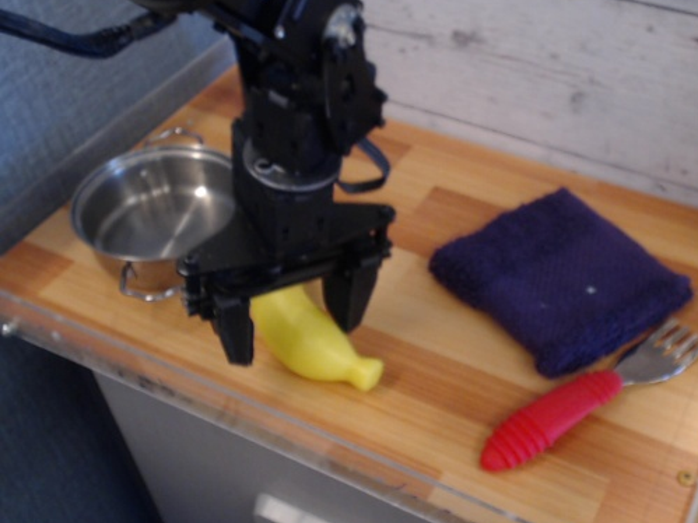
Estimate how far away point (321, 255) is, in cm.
39.8
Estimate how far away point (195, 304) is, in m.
0.370
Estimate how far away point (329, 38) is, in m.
0.290
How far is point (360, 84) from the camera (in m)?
0.321
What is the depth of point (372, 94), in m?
0.335
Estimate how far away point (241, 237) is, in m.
0.374
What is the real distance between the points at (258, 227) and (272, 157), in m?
0.044
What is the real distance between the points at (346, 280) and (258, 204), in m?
0.066
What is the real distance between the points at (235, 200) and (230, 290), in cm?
4.5
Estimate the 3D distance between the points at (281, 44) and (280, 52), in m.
0.003
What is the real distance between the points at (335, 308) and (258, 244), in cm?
7.4
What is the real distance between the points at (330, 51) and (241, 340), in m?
0.155
